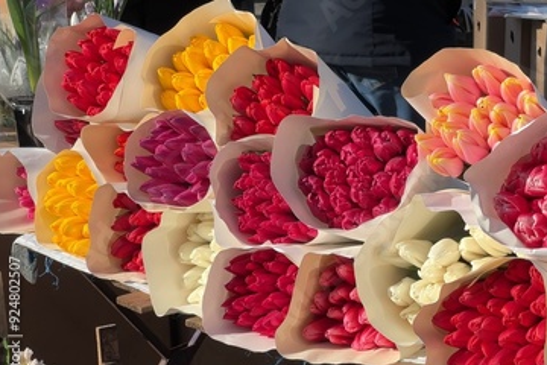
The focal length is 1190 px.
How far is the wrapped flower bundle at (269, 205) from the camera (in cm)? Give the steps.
Edge pixels: (244, 152), (299, 243)
Physical span ≈ 20.0 cm
Span in pixels = √((299 − 244)² + (243 − 152)²) = 106 px
Depth = focal length × physical span ÷ span in pixels = 1190 × 20.0 ÷ 106 = 224.5 cm
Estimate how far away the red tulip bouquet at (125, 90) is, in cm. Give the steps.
Edge pixels: (43, 69), (142, 69)
Physical span ≈ 23.6 cm
Span in pixels = 142 − 43 = 99 px
Depth = focal length × physical span ÷ span in pixels = 1190 × 23.6 ÷ 99 = 283.7 cm
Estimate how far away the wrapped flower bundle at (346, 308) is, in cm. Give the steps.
Edge pixels: (304, 338), (388, 339)
Physical span ≈ 15.1 cm
Span in pixels = √((388 − 304)² + (339 − 338)²) = 84 px
Depth = focal length × physical span ÷ span in pixels = 1190 × 15.1 ÷ 84 = 213.9 cm
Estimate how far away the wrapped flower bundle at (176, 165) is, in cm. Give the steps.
Edge pixels: (173, 111), (173, 208)
Physical span ≈ 20.4 cm
Span in pixels = 208 − 111 = 97 px
Depth = focal length × physical span ÷ span in pixels = 1190 × 20.4 ÷ 97 = 250.3 cm
